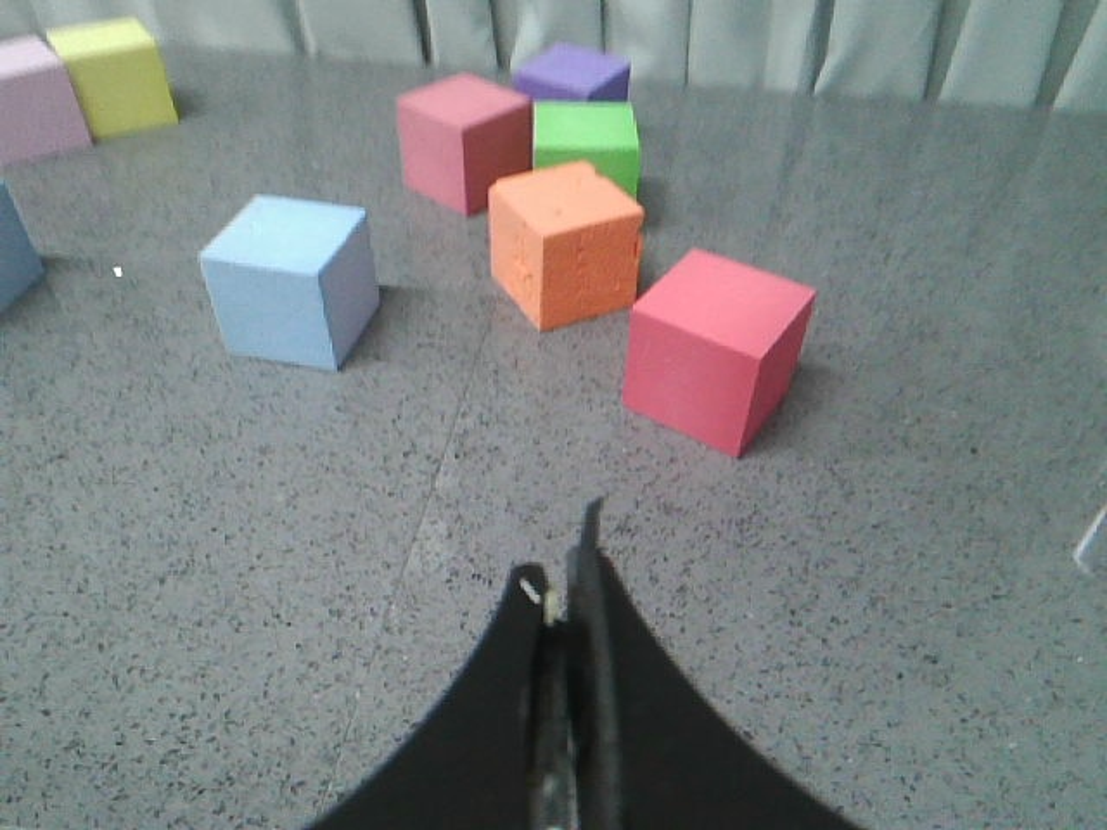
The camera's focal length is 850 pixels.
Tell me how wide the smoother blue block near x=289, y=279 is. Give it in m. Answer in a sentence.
The smoother blue block near x=289, y=279 measures 0.092 meters across.

